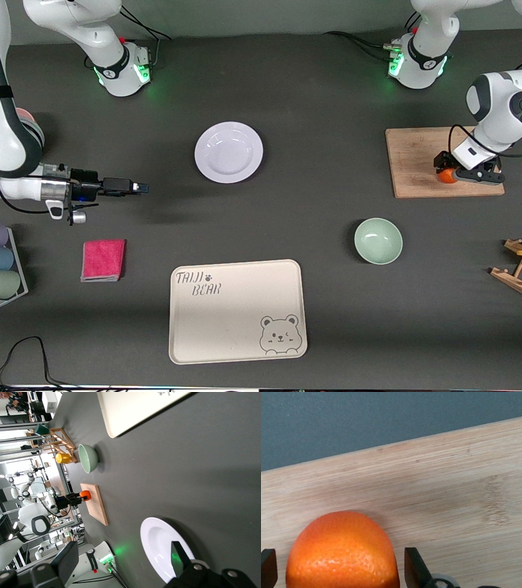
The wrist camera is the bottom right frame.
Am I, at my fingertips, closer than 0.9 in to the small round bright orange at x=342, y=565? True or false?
false
